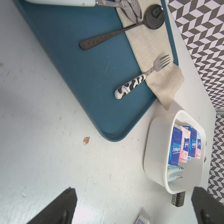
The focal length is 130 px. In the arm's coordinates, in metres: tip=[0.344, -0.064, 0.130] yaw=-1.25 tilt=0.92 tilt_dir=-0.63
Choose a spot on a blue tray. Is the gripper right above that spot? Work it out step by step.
Blue tray: at (93, 77)
Going straight down, the gripper lands at: (66, 158)
Gap right in the image ≈ 0.037 m
Gap up in the image ≈ 0.111 m
Image right, in the arm's axes = (cos(yaw), sin(yaw)) = (cos(-1.25), sin(-1.25)) = (0.315, -0.949)
Image up, in the arm's axes = (-sin(yaw), cos(yaw)) = (0.949, 0.315)
Move = gap right × image right + gap up × image up = 0.037 × (0.315, -0.949) + 0.111 × (0.949, 0.315) = (0.117, 0.000) m
New position = tip + move = (0.344, -0.064) + (0.117, 0.000) = (0.461, -0.064) m
Length of the move = √(0.117² + 0.000²) = 0.117 m
Lined up (within 0.02 m)? 0.117 ≥ 0.02, so no
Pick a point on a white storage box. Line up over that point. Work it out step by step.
White storage box: at (151, 155)
Going straight down, the gripper lands at: (66, 158)
Gap right in the image ≈ 0.165 m
Gap up in the image ≈ -0.023 m, after correcting for the viewing angle (in raw pixels, the point is above the landing spot)
Image right, in the arm's axes = (cos(yaw), sin(yaw)) = (cos(-1.25), sin(-1.25)) = (0.315, -0.949)
Image up, in the arm's axes = (-sin(yaw), cos(yaw)) = (0.949, 0.315)
Move = gap right × image right + gap up × image up = 0.165 × (0.315, -0.949) + (-0.023) × (0.949, 0.315) = (0.030, -0.164) m
New position = tip + move = (0.344, -0.064) + (0.030, -0.164) = (0.374, -0.228) m
Length of the move = √(0.030² + (-0.164)²) = 0.167 m
Lined up to begin with (within 0.02 m)? 0.167 ≥ 0.02, so no
